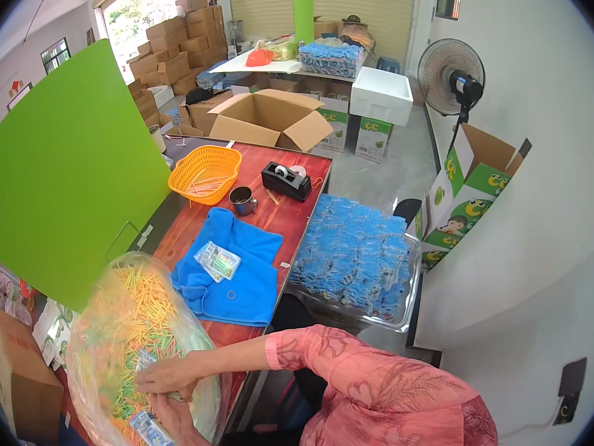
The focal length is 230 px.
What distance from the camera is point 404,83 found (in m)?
1.379

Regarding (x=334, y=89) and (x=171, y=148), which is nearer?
(x=171, y=148)

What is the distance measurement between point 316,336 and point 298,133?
75.5 centimetres

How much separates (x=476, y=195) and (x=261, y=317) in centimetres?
76.3

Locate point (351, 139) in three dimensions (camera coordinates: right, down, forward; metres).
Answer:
(0.406, -0.616, 1.601)

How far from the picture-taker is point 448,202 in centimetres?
70.1

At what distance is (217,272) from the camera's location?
56.1cm

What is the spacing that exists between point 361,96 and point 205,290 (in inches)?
57.11

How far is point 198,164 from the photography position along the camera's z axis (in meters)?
0.756

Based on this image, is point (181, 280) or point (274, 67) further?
point (274, 67)

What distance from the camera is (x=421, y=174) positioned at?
1520 millimetres

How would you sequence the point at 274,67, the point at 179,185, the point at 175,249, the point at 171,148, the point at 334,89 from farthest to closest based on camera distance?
the point at 334,89 → the point at 274,67 → the point at 171,148 → the point at 179,185 → the point at 175,249

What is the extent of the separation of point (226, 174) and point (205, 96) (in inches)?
54.15

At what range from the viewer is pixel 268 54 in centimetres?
135.8

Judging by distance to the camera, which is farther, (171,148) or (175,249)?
(171,148)

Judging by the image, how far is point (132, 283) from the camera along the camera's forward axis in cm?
50.2

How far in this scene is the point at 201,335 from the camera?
424 mm

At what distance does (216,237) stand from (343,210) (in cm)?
42.3

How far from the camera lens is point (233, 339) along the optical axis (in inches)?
18.87

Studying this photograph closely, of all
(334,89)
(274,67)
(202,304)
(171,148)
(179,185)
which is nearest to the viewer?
(202,304)

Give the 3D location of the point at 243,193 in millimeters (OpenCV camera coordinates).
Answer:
(-154, -85, 643)

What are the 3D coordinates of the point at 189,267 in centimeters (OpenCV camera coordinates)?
(-28.4, 11.8, 55.1)

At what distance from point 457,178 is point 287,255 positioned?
62.6 cm
